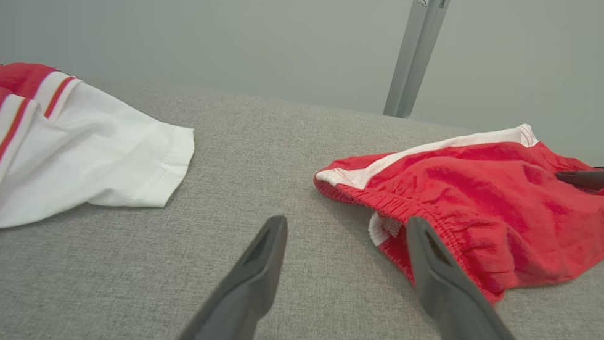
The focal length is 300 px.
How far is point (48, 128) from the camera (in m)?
0.17
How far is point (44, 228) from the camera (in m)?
0.16
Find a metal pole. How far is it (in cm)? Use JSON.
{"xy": [415, 53], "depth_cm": 57.0}
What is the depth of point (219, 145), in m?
0.24
